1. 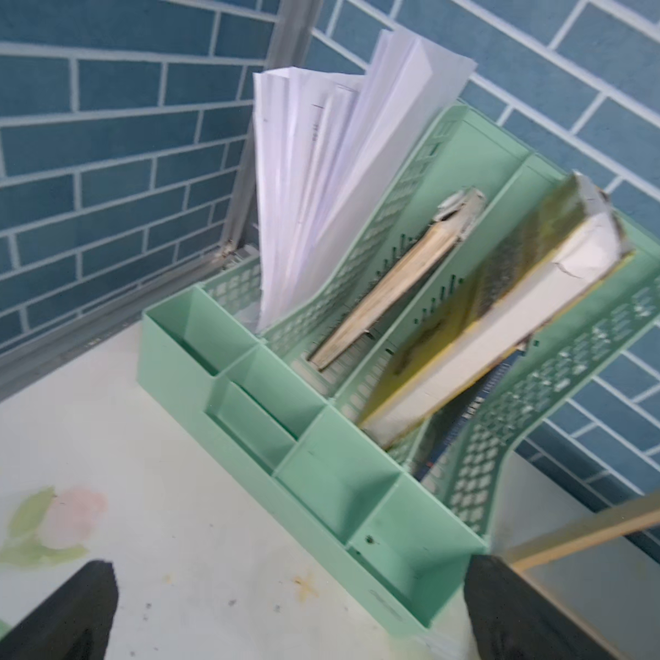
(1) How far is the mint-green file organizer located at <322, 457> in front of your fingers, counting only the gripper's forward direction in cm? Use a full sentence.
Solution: Looking down the gripper's axis, the fingertips are behind the mint-green file organizer located at <322, 457> by 20.8 cm.
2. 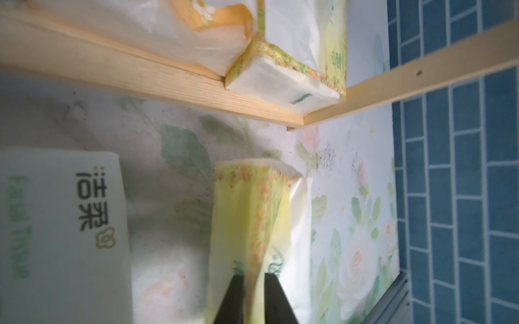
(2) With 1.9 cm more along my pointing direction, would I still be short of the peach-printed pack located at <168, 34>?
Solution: Yes
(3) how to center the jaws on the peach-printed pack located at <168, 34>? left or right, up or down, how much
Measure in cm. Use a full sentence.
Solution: Aiming the tool tip at the peach-printed pack located at <168, 34> without moving forward requires 3.9 cm left and 10.4 cm up.
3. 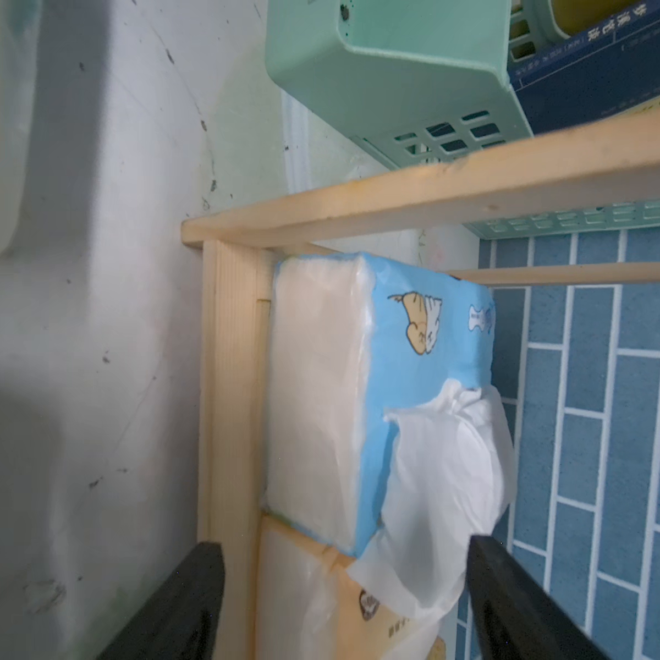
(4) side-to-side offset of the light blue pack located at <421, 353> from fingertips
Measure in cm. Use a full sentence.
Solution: The TCP must translate sideways to align with the light blue pack located at <421, 353>, by 3.4 cm right.
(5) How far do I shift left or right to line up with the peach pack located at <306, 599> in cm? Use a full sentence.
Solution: Laterally, the peach pack located at <306, 599> lies away from the gripper tips by 1.2 cm left.
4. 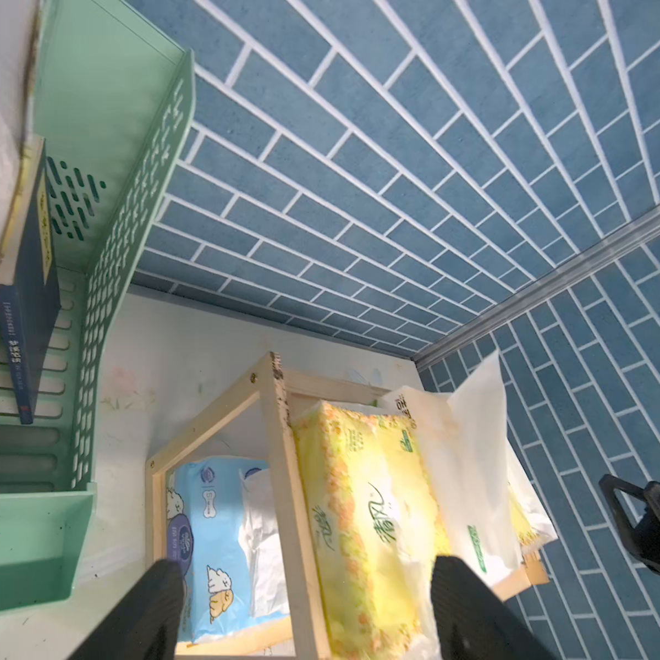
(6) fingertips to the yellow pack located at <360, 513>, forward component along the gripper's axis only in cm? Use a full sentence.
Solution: The remaining forward travel before the fingers are even with the yellow pack located at <360, 513> is 8.0 cm.
